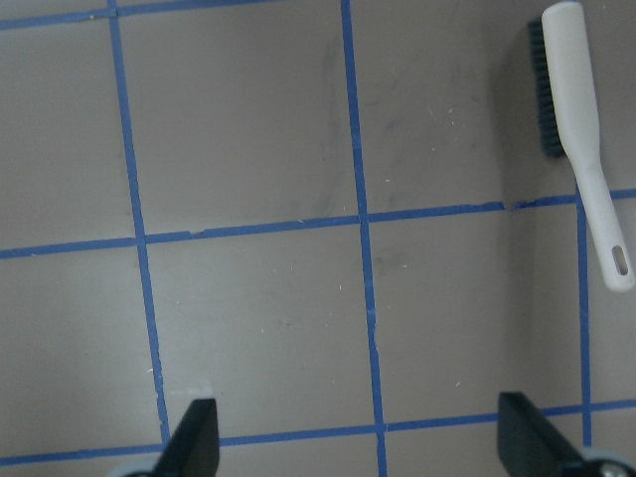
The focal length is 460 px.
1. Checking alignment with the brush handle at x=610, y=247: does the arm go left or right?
right
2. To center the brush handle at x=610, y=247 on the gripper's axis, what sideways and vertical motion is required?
25.0 cm right, 2.3 cm up
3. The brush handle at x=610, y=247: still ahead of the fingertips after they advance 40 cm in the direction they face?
no
